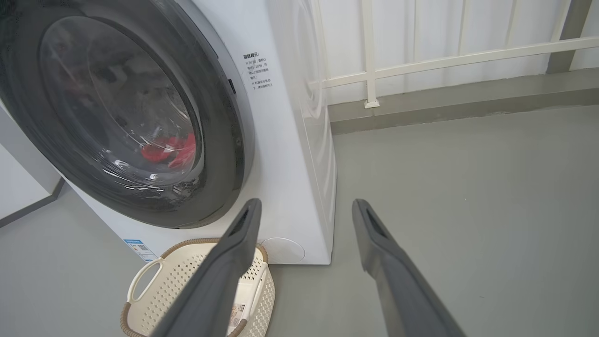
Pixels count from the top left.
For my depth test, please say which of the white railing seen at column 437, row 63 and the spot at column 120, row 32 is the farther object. the white railing seen at column 437, row 63
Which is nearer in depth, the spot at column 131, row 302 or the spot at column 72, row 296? the spot at column 131, row 302
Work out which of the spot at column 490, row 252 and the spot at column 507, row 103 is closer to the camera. the spot at column 490, row 252
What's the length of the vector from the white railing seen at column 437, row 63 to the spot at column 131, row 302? 1473 mm
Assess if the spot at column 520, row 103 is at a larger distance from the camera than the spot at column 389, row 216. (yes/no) yes
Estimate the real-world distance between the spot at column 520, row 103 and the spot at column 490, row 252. 851 mm
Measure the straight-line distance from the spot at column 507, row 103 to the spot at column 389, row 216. 837 mm
